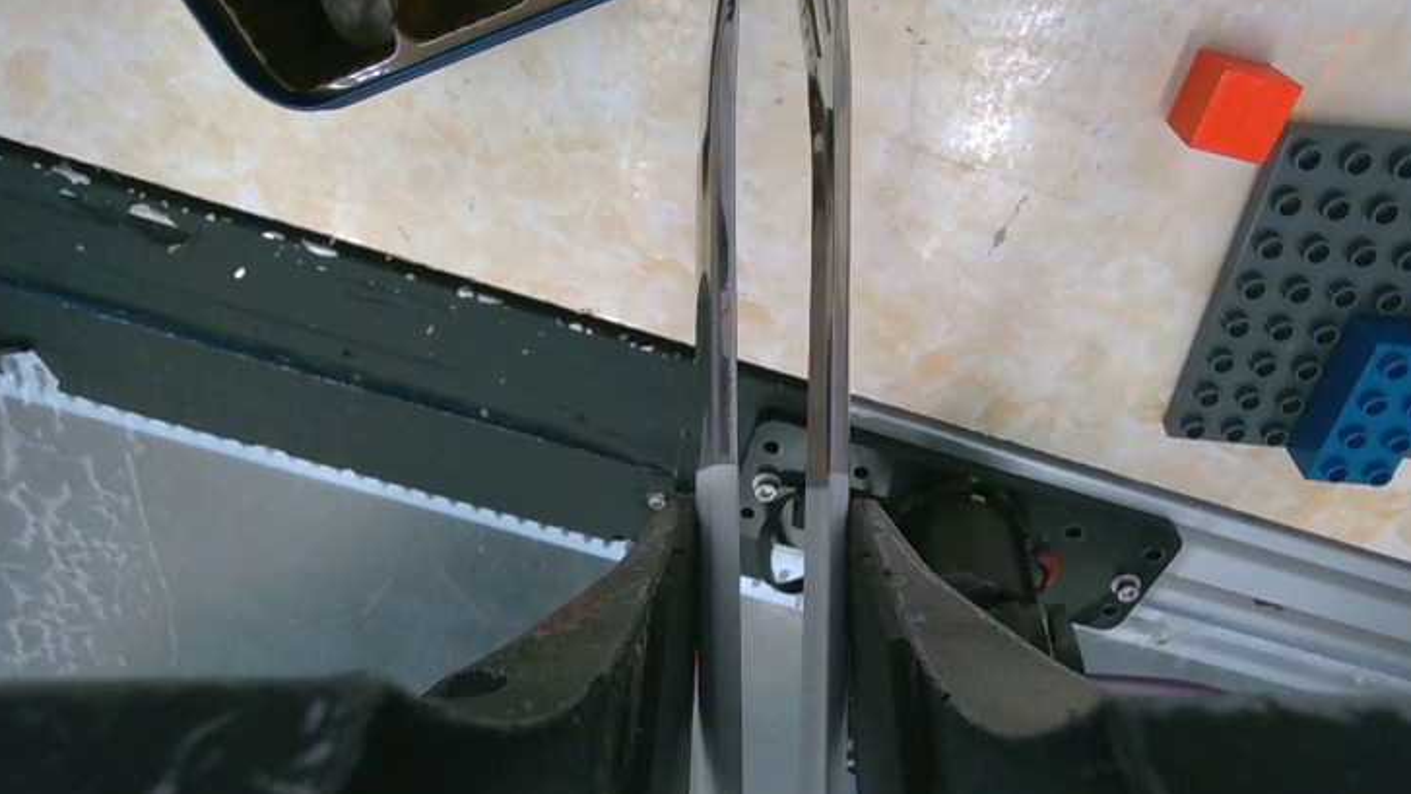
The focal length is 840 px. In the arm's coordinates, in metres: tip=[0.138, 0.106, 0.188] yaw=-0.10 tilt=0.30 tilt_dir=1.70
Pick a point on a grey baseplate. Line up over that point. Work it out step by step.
Grey baseplate: pixel (1392, 226)
Going straight down, the gripper lands at: (823, 173)
Gap right in the picture ~ 0.195 m
Gap up in the picture ~ -0.007 m
Picture right, in the arm's axes = (cos(yaw), sin(yaw)) = (cos(-0.10), sin(-0.10)) = (0.995, -0.100)
Picture up, in the arm's axes = (-sin(yaw), cos(yaw)) = (0.100, 0.995)
Move = gap right * picture right + gap up * picture up = 0.195 * (0.995, -0.100) + (-0.007) * (0.100, 0.995) = (0.193, -0.026) m
Goal = tip + move = (0.138, 0.106) + (0.193, -0.026) = (0.331, 0.080) m
Distance to move = sqrt(0.193**2 + (-0.026)**2) = 0.195 m
Lined up to begin with (within 0.02 m)? 0.195 >= 0.02, so no
